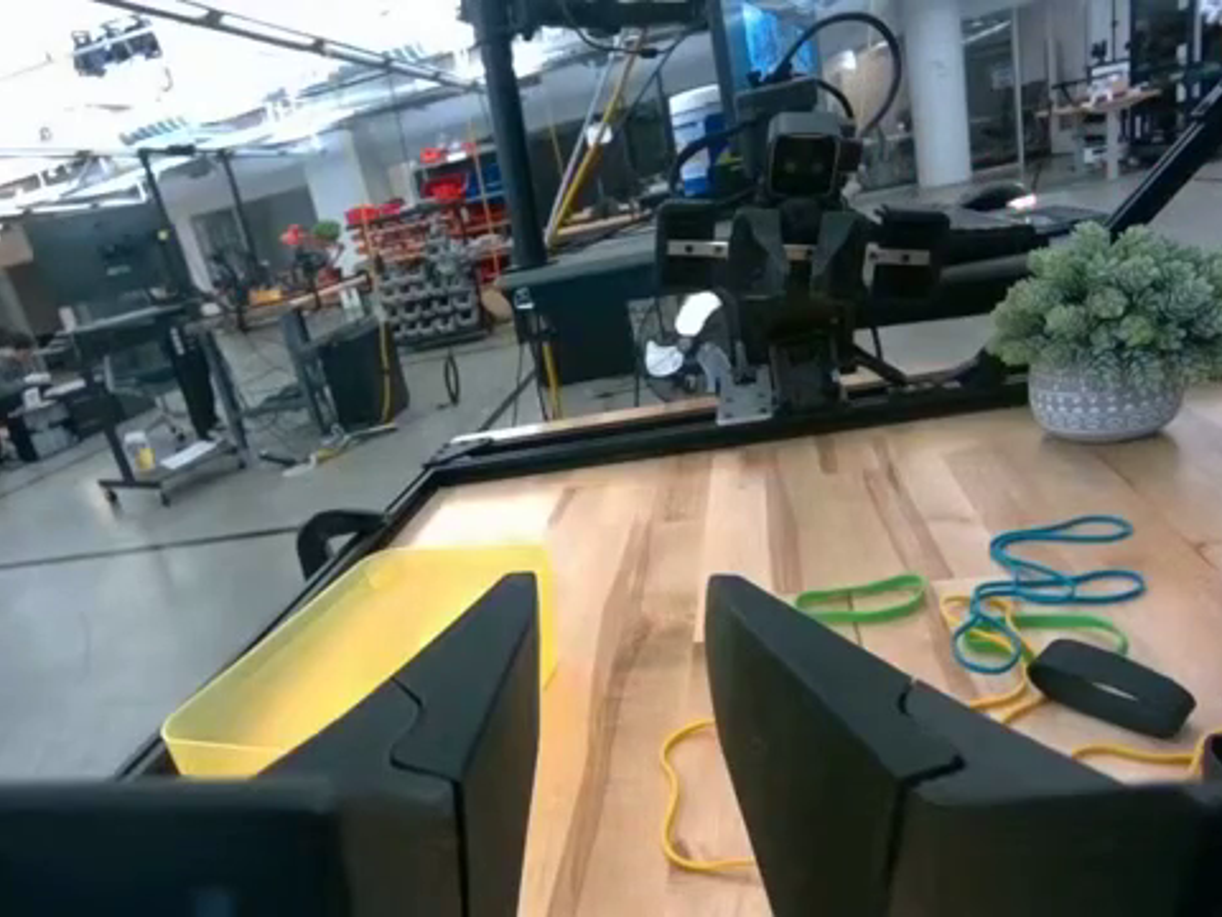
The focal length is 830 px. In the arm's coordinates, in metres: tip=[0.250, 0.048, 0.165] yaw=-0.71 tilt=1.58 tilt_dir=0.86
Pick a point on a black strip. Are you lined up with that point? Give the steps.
Black strip: pixel (1106, 686)
Going straight down, the gripper lands: below the image
Offset right in the image ≈ 0.148 m
Offset up in the image ≈ 0.135 m
Image right, in the arm's axes = (cos(yaw), sin(yaw)) = (cos(-0.71), sin(-0.71)) = (0.758, -0.652)
Image up, in the arm's axes = (-sin(yaw), cos(yaw)) = (0.652, 0.758)
Move = offset right × image right + offset up × image up = 0.148 × (0.758, -0.652) + 0.135 × (0.652, 0.758) = (0.200, 0.006) m
New position = tip + move = (0.250, 0.048) + (0.200, 0.006) = (0.450, 0.054) m
Distance to move = √(0.200² + 0.006²) = 0.200 m
Lined up (within 0.02 m)? 0.200 ≥ 0.02, so no
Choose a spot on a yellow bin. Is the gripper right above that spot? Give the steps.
Yellow bin: pixel (255, 714)
Going straight down, the gripper lands: below the image
Offset right in the image ≈ -0.167 m
Offset up in the image ≈ 0.199 m
Image right, in the arm's axes = (cos(yaw), sin(yaw)) = (cos(-0.71), sin(-0.71)) = (0.758, -0.652)
Image up, in the arm's axes = (-sin(yaw), cos(yaw)) = (0.652, 0.758)
Move = offset right × image right + offset up × image up = -0.167 × (0.758, -0.652) + 0.199 × (0.652, 0.758) = (0.003, 0.260) m
New position = tip + move = (0.250, 0.048) + (0.003, 0.260) = (0.253, 0.308) m
Distance to move = √(0.003² + 0.260²) = 0.260 m
Lined up (within 0.02 m)? 0.260 ≥ 0.02, so no
